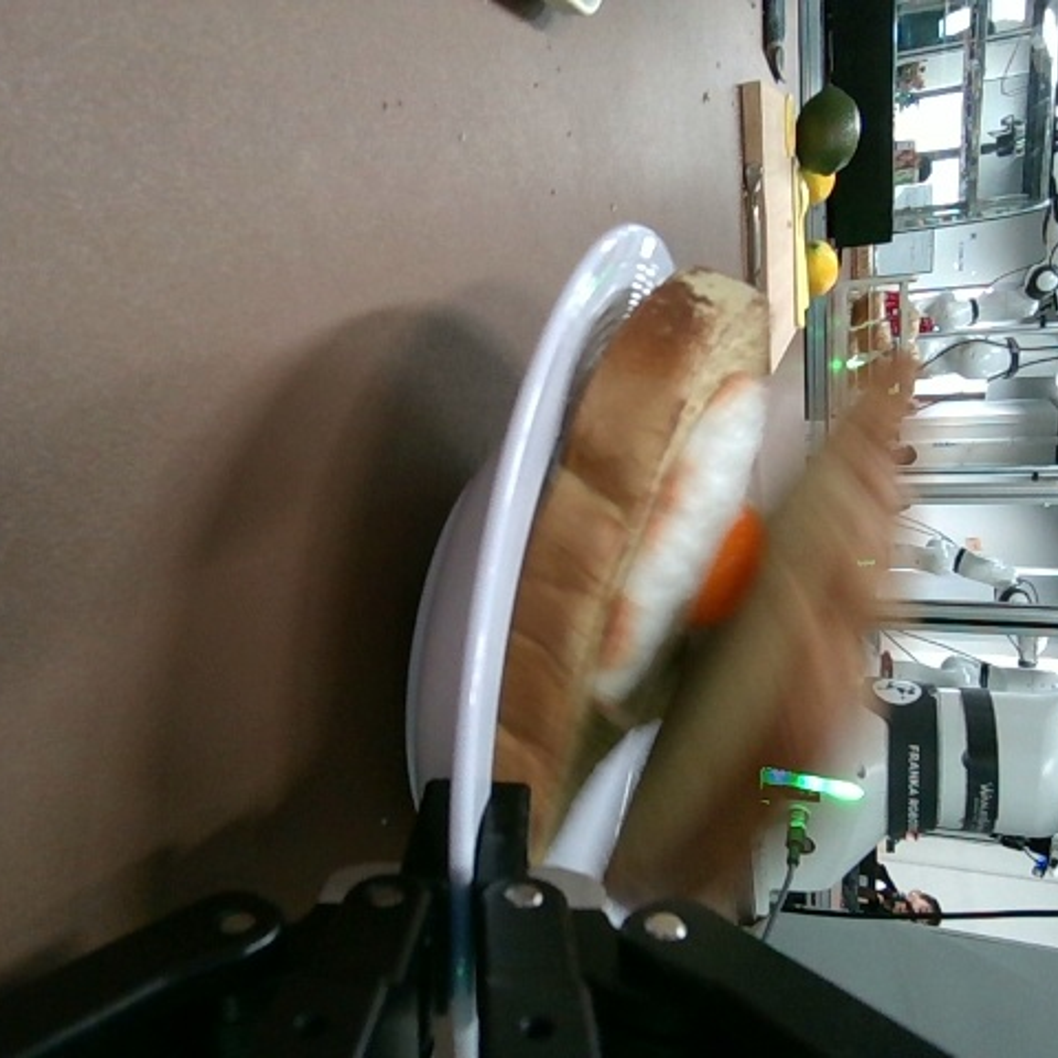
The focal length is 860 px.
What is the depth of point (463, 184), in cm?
22.4
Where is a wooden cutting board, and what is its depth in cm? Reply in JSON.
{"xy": [774, 225], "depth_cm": 77.9}
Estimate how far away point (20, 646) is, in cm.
10.9
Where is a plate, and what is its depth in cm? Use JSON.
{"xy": [514, 472], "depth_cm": 13.9}
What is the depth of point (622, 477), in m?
0.160
